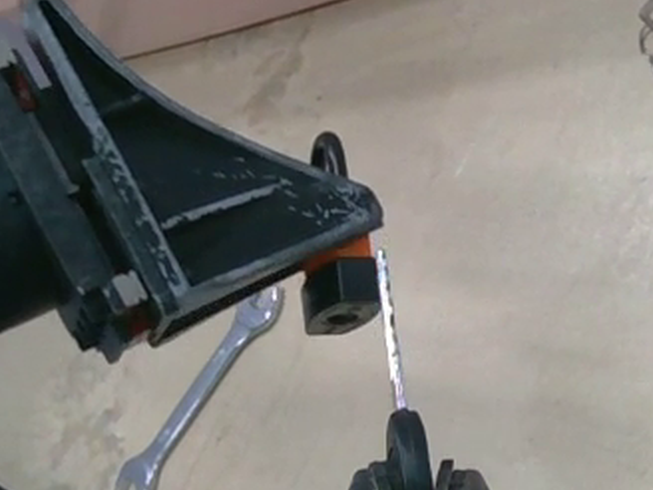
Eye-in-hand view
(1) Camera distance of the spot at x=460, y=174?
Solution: about 0.444 m
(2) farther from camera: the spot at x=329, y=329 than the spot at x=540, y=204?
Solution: nope
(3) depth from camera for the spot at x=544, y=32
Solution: about 0.436 m
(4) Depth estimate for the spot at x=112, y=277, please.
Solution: about 0.253 m
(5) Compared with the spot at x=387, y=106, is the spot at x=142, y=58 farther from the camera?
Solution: yep
